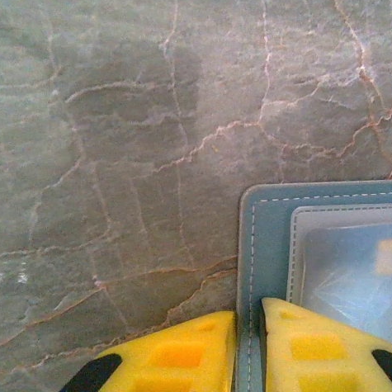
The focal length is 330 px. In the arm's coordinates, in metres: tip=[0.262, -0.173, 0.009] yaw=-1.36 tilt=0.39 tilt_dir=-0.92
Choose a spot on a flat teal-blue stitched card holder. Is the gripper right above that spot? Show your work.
Flat teal-blue stitched card holder: at (266, 235)
Going straight down, the gripper lands at: (245, 314)
Error right in the picture ≈ 0.006 m
Error up in the picture ≈ 0.023 m
Picture right, in the arm's axes = (cos(yaw), sin(yaw)) = (cos(-1.36), sin(-1.36)) = (0.209, -0.978)
Picture up, in the arm's axes = (-sin(yaw), cos(yaw)) = (0.978, 0.209)
Move = error right × picture right + error up × picture up = 0.006 × (0.209, -0.978) + 0.023 × (0.978, 0.209) = (0.024, -0.001) m
Target = tip + move = (0.262, -0.173) + (0.024, -0.001) = (0.286, -0.174) m
Distance to move = √(0.024² + (-0.001)²) = 0.024 m
Lined up (within 0.02 m)? 0.024 ≥ 0.02, so no
